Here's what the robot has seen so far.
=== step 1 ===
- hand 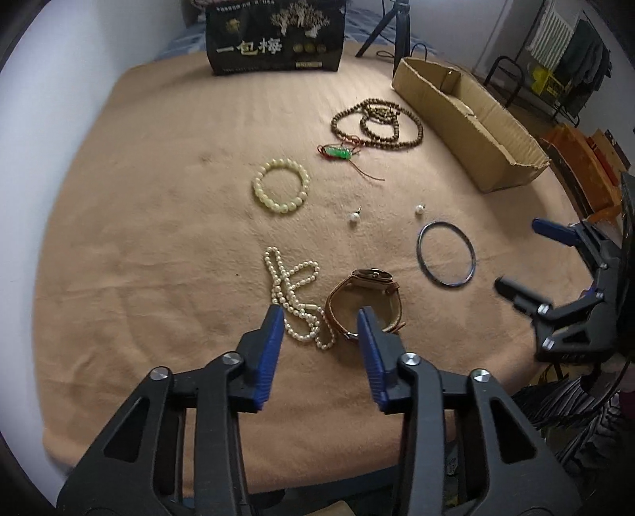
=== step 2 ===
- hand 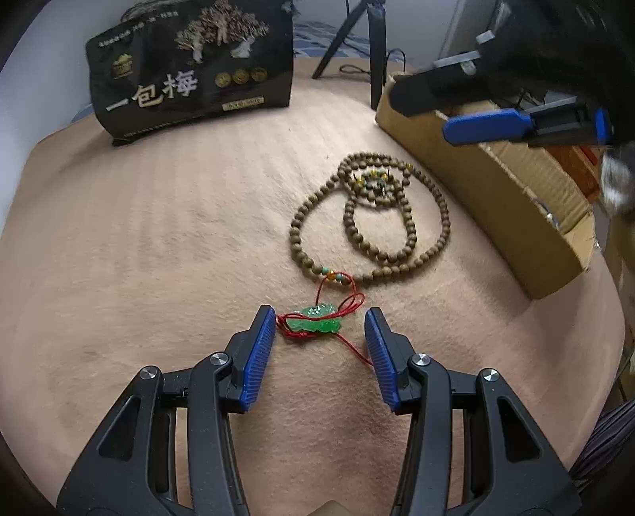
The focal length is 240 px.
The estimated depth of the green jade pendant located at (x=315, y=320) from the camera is 128 millimetres.
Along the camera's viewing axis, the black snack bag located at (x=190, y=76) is 182 millimetres out.
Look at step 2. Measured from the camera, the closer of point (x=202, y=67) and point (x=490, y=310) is point (x=490, y=310).
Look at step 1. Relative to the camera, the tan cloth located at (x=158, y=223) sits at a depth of 199 millimetres.
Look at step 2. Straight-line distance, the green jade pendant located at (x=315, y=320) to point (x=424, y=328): 67 millimetres.
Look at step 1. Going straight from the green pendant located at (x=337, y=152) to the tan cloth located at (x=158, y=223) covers 198 millimetres.
